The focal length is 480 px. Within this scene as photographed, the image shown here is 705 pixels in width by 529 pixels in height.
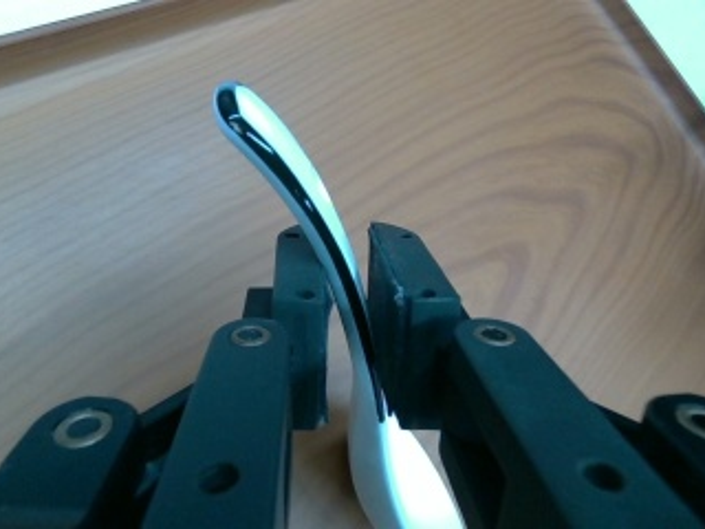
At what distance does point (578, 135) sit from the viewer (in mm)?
240

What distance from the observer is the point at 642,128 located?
27.0 centimetres

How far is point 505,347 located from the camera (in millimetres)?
74

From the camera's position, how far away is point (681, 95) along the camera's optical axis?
0.291 meters

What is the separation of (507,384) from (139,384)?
0.091 m

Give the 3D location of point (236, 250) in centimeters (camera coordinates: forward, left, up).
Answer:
(13.9, 3.4, 0.4)

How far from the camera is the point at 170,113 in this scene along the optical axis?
0.466 ft

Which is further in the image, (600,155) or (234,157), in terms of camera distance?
(600,155)

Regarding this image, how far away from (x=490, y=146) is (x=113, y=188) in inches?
5.93

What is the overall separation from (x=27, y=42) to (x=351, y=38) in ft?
0.376

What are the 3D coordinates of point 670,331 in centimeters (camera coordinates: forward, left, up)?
(22.8, -14.3, -3.0)

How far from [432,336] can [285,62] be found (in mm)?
127

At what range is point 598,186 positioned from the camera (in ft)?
0.770

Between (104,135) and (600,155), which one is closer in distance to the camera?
(104,135)

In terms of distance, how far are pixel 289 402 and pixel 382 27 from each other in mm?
179

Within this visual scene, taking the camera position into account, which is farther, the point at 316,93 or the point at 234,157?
the point at 316,93

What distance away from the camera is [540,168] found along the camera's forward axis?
21.9 centimetres

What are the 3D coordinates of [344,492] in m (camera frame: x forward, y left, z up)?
(0.133, 0.002, -0.064)

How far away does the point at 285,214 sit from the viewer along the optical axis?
150mm

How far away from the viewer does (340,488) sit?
5.23 inches

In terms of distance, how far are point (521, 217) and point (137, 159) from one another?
14.9 cm

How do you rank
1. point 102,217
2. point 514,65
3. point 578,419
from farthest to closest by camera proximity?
point 514,65 → point 102,217 → point 578,419

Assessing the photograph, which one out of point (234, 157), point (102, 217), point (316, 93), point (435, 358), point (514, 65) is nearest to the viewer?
point (435, 358)
